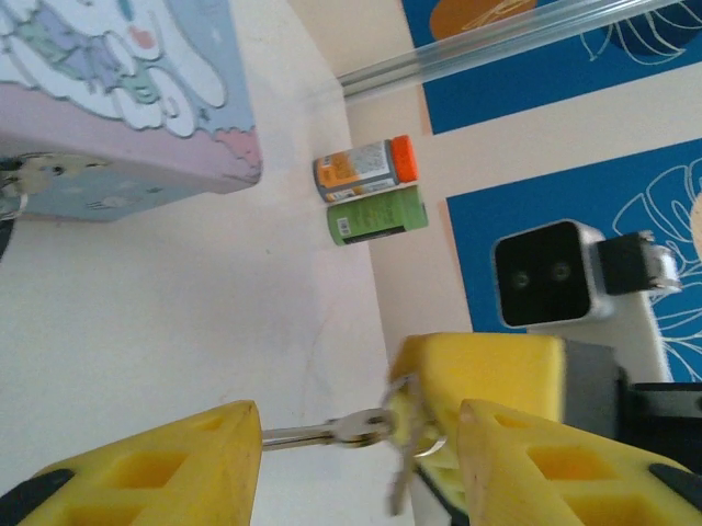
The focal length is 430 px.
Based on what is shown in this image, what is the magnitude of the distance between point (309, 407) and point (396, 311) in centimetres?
36.1

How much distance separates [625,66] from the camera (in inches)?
25.43

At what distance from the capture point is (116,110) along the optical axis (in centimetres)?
10.7

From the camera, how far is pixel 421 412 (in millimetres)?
106

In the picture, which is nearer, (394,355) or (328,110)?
(328,110)

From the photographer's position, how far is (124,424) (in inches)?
7.01

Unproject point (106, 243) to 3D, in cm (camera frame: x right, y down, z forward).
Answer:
(-10.8, -0.8, 18.9)

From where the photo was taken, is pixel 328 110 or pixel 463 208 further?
pixel 463 208

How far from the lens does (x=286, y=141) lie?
16.63 inches

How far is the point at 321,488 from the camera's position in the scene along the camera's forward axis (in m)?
0.339

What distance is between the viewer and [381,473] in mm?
488

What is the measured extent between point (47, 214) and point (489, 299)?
0.599m

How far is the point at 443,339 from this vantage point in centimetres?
11.0

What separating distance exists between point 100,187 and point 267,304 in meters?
0.194

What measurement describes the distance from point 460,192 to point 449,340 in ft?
2.017

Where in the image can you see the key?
[329,433]

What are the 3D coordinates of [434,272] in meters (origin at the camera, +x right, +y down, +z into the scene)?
(0.132, 0.016, 0.685)

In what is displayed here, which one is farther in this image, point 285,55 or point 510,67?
point 510,67
